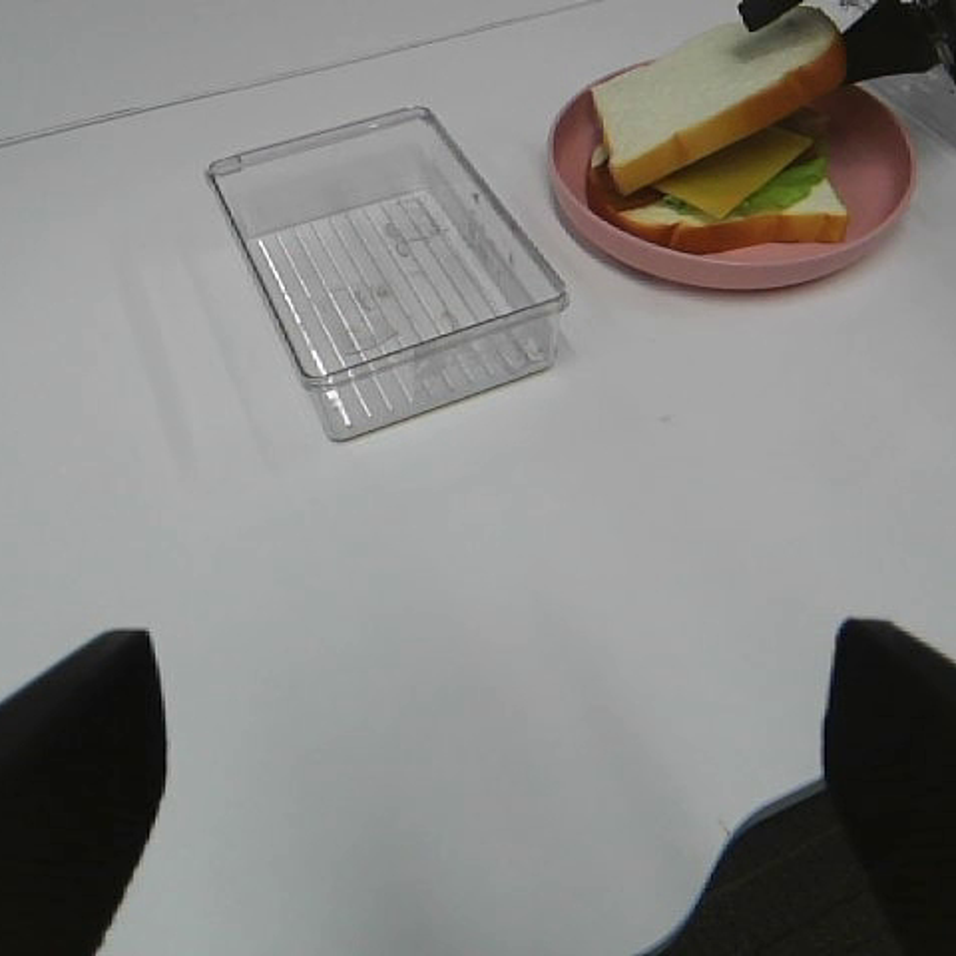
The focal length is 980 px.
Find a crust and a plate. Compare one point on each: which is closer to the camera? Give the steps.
Crust: pixel (803, 84), depth ≈ 52.0 cm
Plate: pixel (869, 148), depth ≈ 58.2 cm
Depths: 52.0 < 58.2
Closer to the camera: crust
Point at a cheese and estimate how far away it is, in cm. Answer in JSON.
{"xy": [716, 184], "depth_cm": 54.3}
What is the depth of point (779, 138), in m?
0.561
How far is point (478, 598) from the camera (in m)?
0.412
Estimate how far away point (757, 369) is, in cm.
49.5
